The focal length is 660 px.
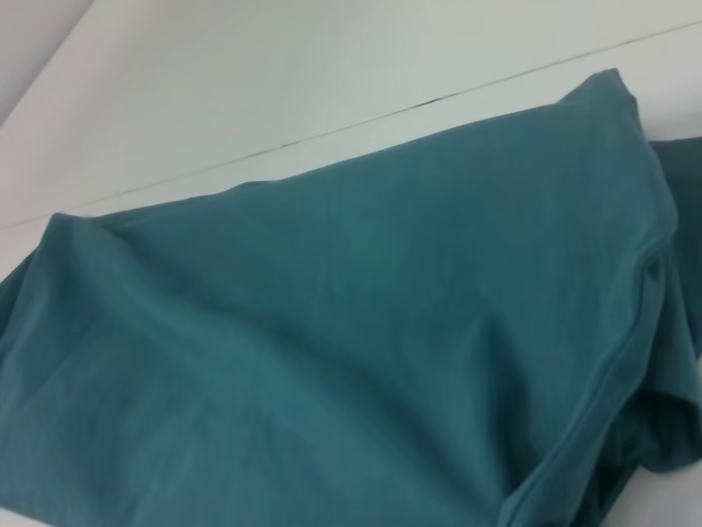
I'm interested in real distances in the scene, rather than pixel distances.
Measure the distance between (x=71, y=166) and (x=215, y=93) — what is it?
18.8cm

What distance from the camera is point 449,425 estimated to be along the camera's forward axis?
24.2cm

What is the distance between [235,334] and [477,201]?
0.14 m

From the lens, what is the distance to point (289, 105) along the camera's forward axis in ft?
1.66

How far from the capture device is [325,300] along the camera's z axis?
321 millimetres

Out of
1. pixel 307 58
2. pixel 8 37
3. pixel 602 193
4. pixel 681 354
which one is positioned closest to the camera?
pixel 681 354

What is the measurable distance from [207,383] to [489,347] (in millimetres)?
151

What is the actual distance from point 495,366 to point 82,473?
0.747 feet

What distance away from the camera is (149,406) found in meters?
0.35

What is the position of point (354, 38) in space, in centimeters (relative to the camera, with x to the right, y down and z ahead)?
(-0.2, -17.5, 51.5)

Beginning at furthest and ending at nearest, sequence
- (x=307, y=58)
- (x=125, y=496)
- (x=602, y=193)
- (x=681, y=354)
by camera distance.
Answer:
(x=307, y=58), (x=125, y=496), (x=602, y=193), (x=681, y=354)

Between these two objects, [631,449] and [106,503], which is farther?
[106,503]

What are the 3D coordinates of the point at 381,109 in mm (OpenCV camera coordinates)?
(15, -102, 432)

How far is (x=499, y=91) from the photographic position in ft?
1.24

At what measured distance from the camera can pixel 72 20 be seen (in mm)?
1045

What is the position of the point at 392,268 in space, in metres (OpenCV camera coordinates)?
(0.016, 0.001, 0.301)

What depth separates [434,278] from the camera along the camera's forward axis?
0.927 ft

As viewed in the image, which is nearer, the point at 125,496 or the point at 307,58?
the point at 125,496

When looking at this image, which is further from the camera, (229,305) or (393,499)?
(229,305)

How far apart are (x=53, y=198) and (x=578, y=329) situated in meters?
0.57

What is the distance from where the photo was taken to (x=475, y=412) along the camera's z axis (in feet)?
0.79

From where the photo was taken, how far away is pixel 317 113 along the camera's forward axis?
47.4cm
